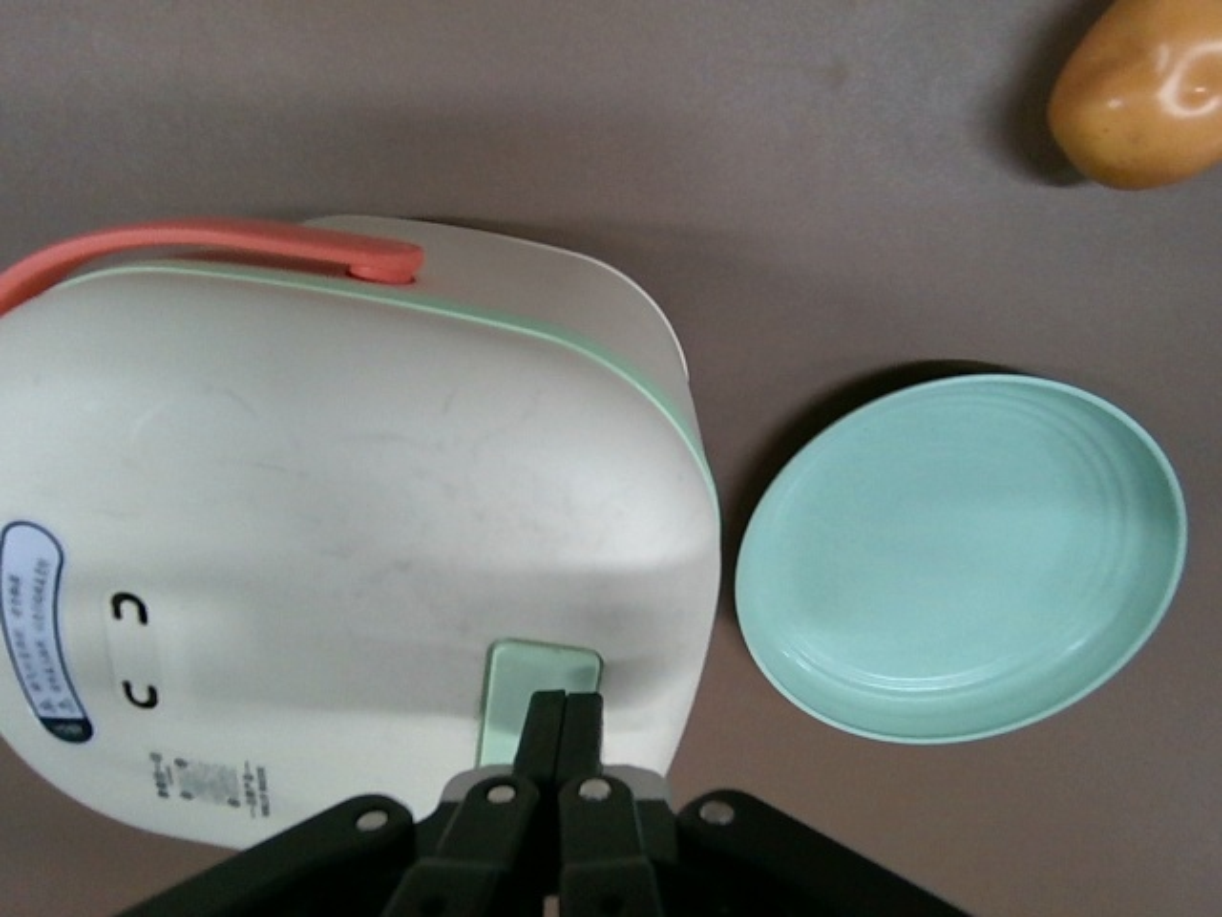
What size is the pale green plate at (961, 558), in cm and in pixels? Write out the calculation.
True size: about 19.6 cm
Endpoints: (748, 638), (1175, 478)
Size in pixels = sqrt((1175 - 748)^2 + (638 - 478)^2) = 456 px
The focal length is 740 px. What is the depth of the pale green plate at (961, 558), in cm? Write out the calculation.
Depth = focal length * true size / size in pixels = 740 * 19.6 / 456 = 31.8 cm
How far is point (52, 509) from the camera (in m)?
0.153
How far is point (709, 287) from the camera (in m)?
0.310
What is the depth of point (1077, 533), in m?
0.341
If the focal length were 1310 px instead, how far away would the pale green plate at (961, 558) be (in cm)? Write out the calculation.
Depth = focal length * true size / size in pixels = 1310 * 19.6 / 456 = 56.3 cm
